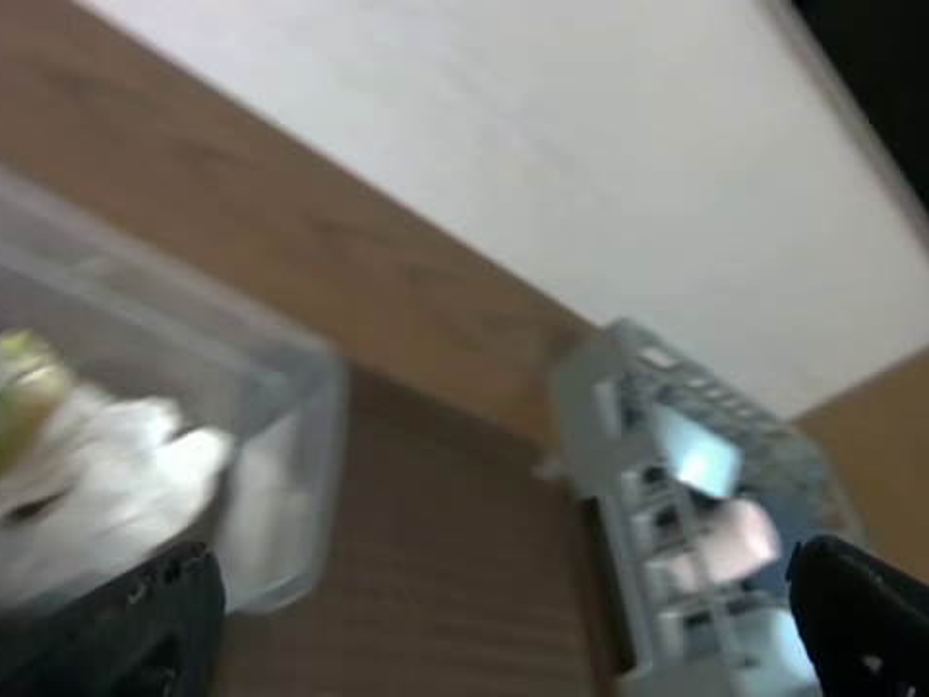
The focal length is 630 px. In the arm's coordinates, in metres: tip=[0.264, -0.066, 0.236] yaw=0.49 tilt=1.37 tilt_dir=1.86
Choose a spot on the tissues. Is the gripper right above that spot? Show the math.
Tissues: at (55, 455)
Spot straight below the gripper: below the image
Gap right in the image: about -0.049 m
Gap up in the image: about 0.109 m
Image right, in the arm's axes = (cos(yaw), sin(yaw)) = (cos(0.49), sin(0.49)) = (0.882, 0.471)
Image up, in the arm's axes = (-sin(yaw), cos(yaw)) = (-0.471, 0.882)
Move = gap right * image right + gap up * image up = -0.049 * (0.882, 0.471) + 0.109 * (-0.471, 0.882) = (-0.095, 0.073) m
New position = tip + move = (0.264, -0.066) + (-0.095, 0.073) = (0.169, 0.007) m
Length of the move = sqrt((-0.095)^2 + 0.073^2) = 0.120 m
Lined up (within 0.02 m)? 0.120 >= 0.02, so no
